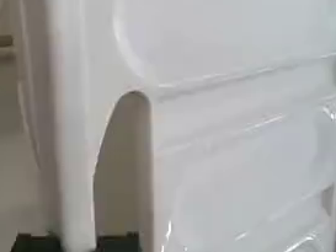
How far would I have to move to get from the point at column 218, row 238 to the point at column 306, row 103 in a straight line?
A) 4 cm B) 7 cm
B)
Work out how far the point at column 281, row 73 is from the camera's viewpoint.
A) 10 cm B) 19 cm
B)
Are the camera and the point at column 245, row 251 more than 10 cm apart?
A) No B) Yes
B)
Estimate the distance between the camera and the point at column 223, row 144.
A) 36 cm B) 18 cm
B)
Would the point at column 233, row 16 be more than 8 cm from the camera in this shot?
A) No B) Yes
B)
